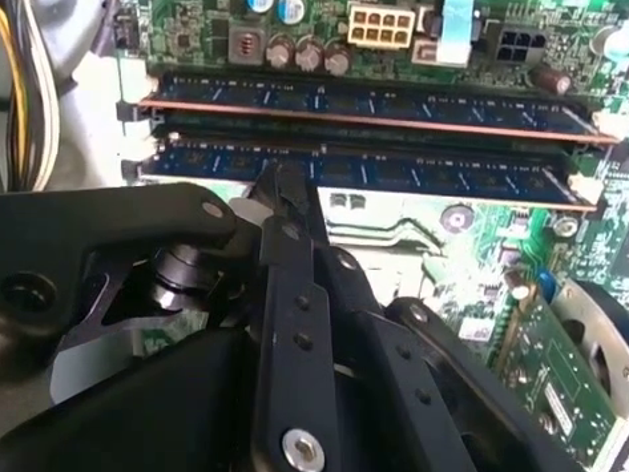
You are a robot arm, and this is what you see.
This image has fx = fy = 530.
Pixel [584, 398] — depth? 167 mm
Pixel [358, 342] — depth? 96 mm
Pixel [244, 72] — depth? 167 mm
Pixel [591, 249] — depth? 206 mm
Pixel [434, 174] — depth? 170 mm
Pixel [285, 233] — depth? 120 mm
